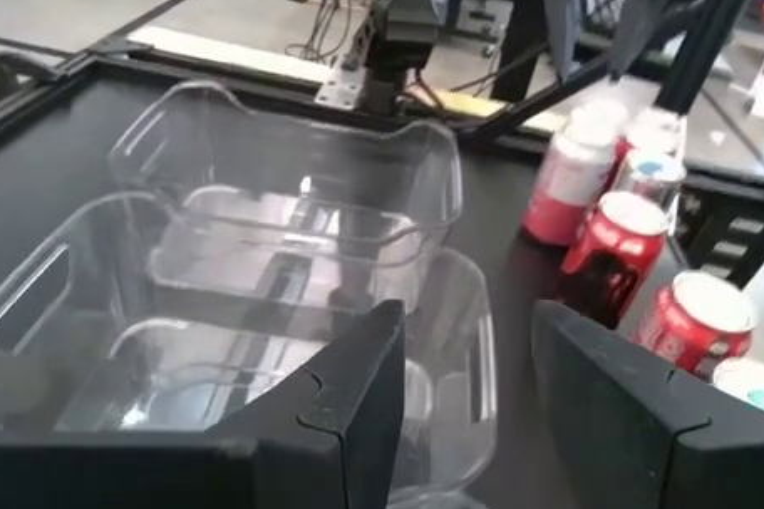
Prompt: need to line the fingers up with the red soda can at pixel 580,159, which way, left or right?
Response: Right for the red soda can at pixel 580,159.

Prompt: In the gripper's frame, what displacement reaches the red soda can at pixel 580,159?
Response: It's 137 mm to the right, 53 mm down and 413 mm forward.

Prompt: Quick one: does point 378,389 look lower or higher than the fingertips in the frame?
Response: In the frame, point 378,389 appears lower than the fingertips.

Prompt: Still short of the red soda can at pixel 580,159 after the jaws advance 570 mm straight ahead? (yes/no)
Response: No

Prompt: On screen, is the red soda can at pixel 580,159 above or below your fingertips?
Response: The red soda can at pixel 580,159 appears above the fingertips in the picture.

